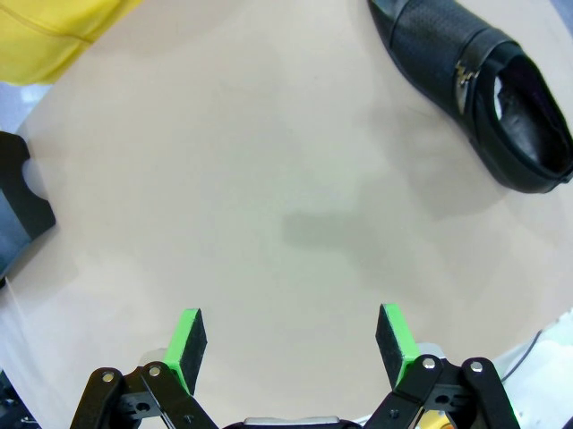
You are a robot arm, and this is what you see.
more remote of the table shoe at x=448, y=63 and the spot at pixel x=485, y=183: The spot at pixel x=485, y=183
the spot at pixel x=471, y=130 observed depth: 245 mm
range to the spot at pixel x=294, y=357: 352 mm
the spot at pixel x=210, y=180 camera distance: 338 mm
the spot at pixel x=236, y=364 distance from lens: 367 mm
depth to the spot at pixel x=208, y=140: 333 mm
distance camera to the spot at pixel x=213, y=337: 367 mm
